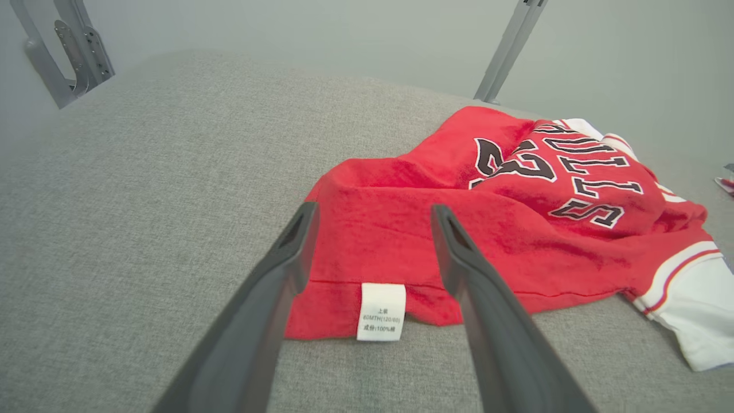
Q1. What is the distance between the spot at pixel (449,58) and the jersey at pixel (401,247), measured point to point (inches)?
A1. 24.2 inches

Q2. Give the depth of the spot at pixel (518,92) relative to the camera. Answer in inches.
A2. 28.1 inches

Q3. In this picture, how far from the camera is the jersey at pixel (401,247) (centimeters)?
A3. 17.5 centimeters

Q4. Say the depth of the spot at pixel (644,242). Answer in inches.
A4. 8.8 inches

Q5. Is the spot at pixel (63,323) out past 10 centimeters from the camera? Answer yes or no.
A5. yes

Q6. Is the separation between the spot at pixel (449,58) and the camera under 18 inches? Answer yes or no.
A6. no

